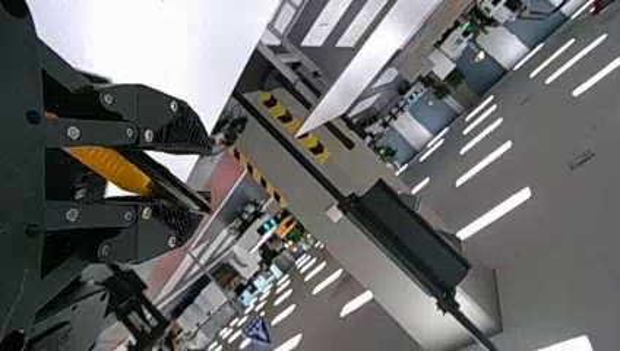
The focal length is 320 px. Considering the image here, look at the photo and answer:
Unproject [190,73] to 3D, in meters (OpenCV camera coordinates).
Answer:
(-0.188, -0.159, 0.499)

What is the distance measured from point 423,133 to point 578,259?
11.34 metres

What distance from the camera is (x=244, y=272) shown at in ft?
31.62

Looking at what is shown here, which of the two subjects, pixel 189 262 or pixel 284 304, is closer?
pixel 189 262

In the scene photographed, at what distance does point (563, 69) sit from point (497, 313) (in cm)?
692.1

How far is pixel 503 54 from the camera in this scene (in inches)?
459.93

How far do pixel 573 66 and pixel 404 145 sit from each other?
7127mm

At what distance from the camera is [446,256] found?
176.6 cm

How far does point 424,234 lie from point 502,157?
481.5 cm

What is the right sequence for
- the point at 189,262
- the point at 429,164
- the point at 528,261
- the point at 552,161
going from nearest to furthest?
the point at 528,261
the point at 552,161
the point at 189,262
the point at 429,164

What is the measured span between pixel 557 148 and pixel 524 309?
2.80m

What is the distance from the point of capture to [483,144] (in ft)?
24.13

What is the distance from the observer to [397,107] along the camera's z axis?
1239.4 cm

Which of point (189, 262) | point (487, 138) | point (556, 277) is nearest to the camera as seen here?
point (556, 277)

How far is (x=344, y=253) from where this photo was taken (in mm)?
2855

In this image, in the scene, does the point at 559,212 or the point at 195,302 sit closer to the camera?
the point at 559,212

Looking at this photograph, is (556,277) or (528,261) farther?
(528,261)

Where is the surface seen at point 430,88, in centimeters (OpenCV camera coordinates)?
(490.8, -349.3, 1287.8)

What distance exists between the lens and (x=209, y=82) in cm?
55.8

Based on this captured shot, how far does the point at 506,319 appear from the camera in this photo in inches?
97.78

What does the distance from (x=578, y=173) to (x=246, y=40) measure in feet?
13.41

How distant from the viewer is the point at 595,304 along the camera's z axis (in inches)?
79.01

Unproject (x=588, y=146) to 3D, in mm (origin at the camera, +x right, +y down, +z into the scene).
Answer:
(3208, -313, 3619)
